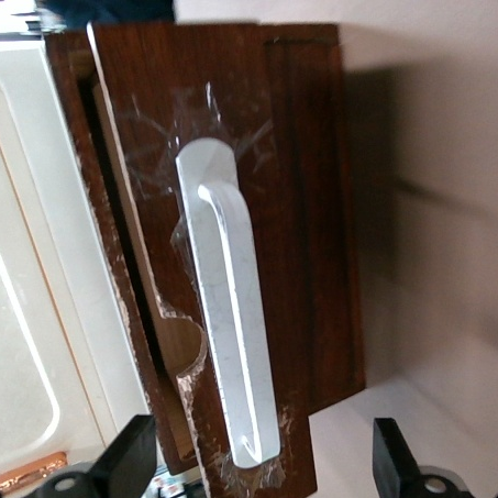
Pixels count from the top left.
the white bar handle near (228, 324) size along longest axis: 7.3 inches.
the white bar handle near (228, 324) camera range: 9.4 inches.
